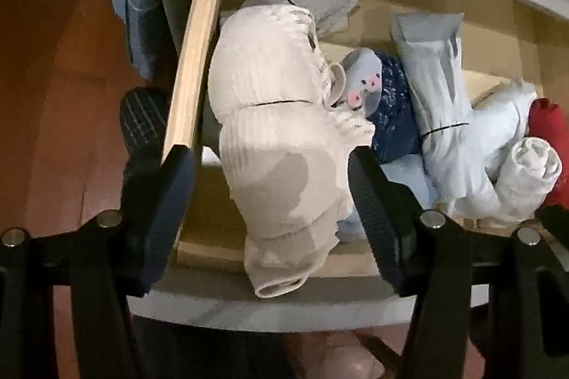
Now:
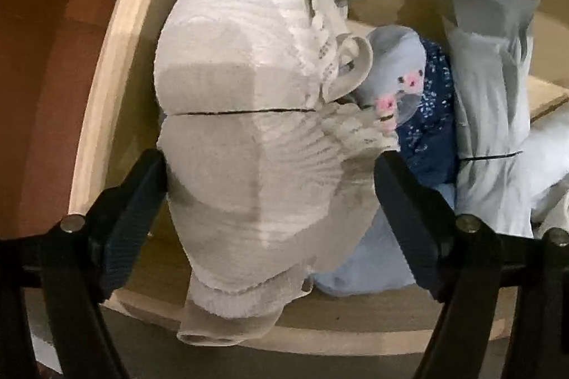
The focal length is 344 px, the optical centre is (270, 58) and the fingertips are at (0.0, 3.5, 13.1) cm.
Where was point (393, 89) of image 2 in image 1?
[358, 89]
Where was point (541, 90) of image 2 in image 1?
[479, 81]
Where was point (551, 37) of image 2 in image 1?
[479, 38]
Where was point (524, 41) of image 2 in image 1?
[454, 41]
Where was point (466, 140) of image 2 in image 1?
[424, 119]
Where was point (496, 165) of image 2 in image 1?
[449, 132]
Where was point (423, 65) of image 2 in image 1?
[380, 70]
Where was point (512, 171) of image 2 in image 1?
[463, 134]
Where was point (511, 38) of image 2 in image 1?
[445, 41]
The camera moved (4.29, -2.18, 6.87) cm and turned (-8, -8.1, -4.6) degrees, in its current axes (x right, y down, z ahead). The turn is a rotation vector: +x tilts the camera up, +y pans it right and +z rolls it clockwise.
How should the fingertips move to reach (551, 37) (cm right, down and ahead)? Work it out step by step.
In image 1: (479, 38)
Lens distortion: too large to triangulate
Depth ≈ 21.3 cm
Right of the camera ≈ 23.3 cm
Down from the camera ≈ -1.7 cm
From the fingertips = (right, down, depth) − fingertips = (23.3, -1.7, 21.3) − (0.0, 3.5, 13.1) = (23.3, -5.2, 8.2) cm
Is that point where the fingertips would close? no
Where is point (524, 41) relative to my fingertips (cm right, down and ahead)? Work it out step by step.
In image 1: (454, 41)
Lens distortion: too large to triangulate
Depth ≈ 15.2 cm
Right of the camera ≈ 14.1 cm
Down from the camera ≈ -1.0 cm
From the fingertips = (right, down, depth) − fingertips = (14.1, -1.0, 15.2) − (0.0, 3.5, 13.1) = (14.1, -4.5, 2.1) cm
Is that point where the fingertips would close? no
